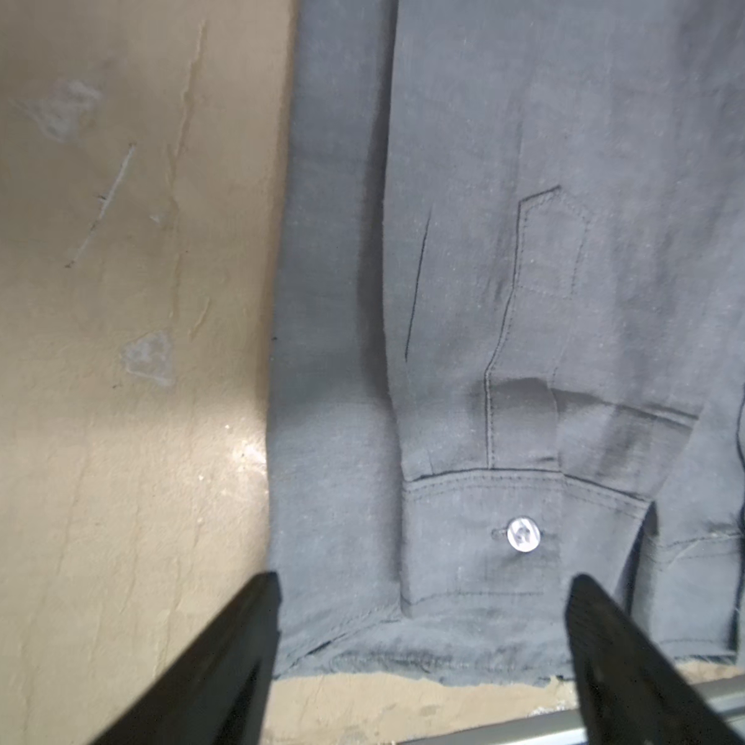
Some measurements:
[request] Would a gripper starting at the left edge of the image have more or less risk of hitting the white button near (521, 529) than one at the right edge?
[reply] less
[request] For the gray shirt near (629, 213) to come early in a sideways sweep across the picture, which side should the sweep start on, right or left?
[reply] right
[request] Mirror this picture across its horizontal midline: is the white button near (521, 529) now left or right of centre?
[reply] right
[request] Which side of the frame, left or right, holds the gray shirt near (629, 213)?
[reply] right
